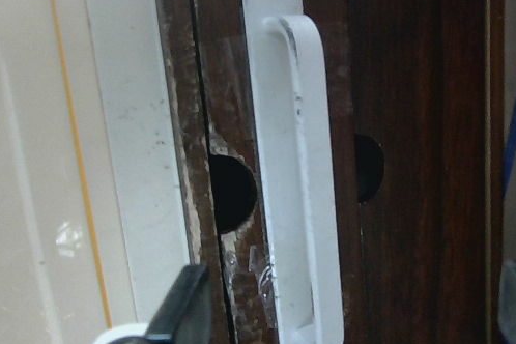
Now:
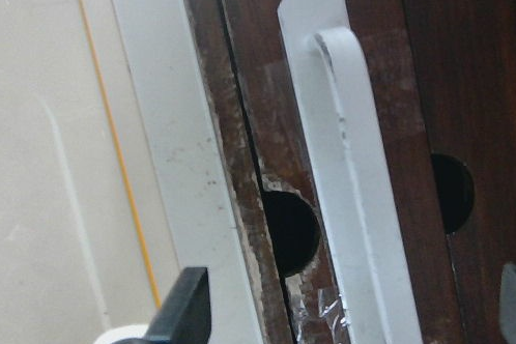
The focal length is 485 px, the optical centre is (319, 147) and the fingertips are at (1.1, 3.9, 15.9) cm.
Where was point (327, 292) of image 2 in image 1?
[258, 249]
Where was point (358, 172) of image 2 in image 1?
[307, 145]
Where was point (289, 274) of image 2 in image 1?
[225, 231]
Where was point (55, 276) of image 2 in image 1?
out of view
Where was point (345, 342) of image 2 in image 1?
[269, 293]
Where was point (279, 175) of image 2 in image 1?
[226, 141]
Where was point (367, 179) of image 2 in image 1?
[313, 152]
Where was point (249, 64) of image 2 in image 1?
[210, 35]
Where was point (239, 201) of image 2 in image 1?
[188, 162]
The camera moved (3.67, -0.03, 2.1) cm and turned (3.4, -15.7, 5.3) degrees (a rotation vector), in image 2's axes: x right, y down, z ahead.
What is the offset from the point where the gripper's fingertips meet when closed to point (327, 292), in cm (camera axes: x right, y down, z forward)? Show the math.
In image 1: (258, 249)
Lens distortion: small
Corrected for the turn = (258, 249) rotated by (-3.4, 15.7, -5.3) degrees = (403, 279)
Shift in x = 403 - 327 = 76 px
Pixels from centre = 403 - 319 = 84 px
Depth = (focal length * move right - pixels from centre * move ahead) / shift = (485 * 3.67 - 84 * 2.1) / 76 = (1779.95 - 176.4) / 76 = 1603.55 / 76 = 21.1 cm
Right of the camera = (x - centre x) * depth / focal length = (327 - 319) * 21.1 / 485 = 0.3 cm
Down from the camera = (y - centre y) * depth / focal length = (292 - 147) * 21.1 / 485 = 6.3 cm
From the fingertips = (right, down, depth) - fingertips = (0.3, 6.3, 21.1) - (1.1, 3.9, 15.9) = (-0.8, 2.4, 5.2) cm
Would closing now pinch that exact spot? no
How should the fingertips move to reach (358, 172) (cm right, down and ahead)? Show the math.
In image 1: (307, 145)
Lens distortion: small
Corrected for the turn = (307, 145) rotated by (-3.4, 15.7, -5.3) degrees = (444, 169)
Shift in x = 444 - 358 = 86 px
Pixels from centre = 444 - 319 = 125 px
Depth = (focal length * move right - pixels from centre * move ahead) / shift = (485 * 3.67 - 125 * 2.1) / 86 = (1779.95 - 262.5) / 86 = 1517.45 / 86 = 17.6 cm
Right of the camera = (x - centre x) * depth / focal length = (358 - 319) * 17.6 / 485 = 1.4 cm
Down from the camera = (y - centre y) * depth / focal length = (172 - 147) * 17.6 / 485 = 0.9 cm
From the fingertips = (right, down, depth) - fingertips = (1.4, 0.9, 17.6) - (1.1, 3.9, 15.9) = (0.3, -3.0, 1.7) cm
Would closing now pinch that exact spot? no
